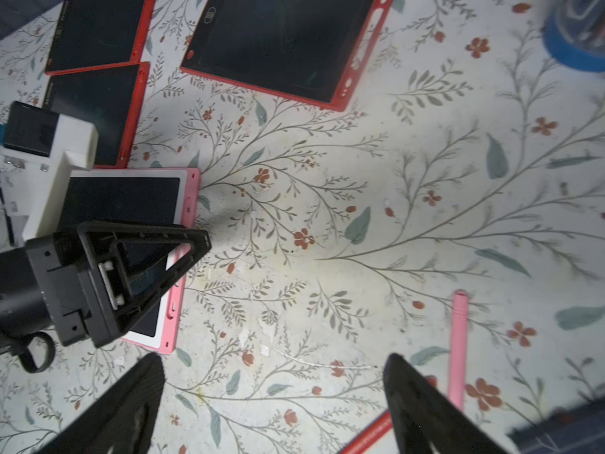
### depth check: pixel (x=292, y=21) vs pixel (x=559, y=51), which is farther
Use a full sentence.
Comparing pixel (x=559, y=51) and pixel (x=292, y=21), the more distant object is pixel (x=292, y=21).

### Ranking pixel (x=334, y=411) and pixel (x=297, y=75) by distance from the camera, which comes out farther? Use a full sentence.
When pixel (x=334, y=411) and pixel (x=297, y=75) are compared by camera distance, the farther is pixel (x=297, y=75).

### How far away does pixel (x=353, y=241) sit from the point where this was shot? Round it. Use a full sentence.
The depth of pixel (x=353, y=241) is 23 cm.

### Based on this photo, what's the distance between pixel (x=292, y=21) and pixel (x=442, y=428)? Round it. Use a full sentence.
Measured point to point, pixel (x=292, y=21) and pixel (x=442, y=428) are 33 cm apart.

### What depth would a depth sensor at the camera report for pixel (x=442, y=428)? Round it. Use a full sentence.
The depth of pixel (x=442, y=428) is 7 cm.

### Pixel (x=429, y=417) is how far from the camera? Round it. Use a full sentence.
The z-distance from the camera to pixel (x=429, y=417) is 7 cm.

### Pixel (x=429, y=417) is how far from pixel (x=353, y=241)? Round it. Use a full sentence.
The segment joining pixel (x=353, y=241) and pixel (x=429, y=417) has a length of 16 cm.

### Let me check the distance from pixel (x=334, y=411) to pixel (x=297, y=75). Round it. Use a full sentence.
The direct distance between pixel (x=334, y=411) and pixel (x=297, y=75) works out to 29 cm.

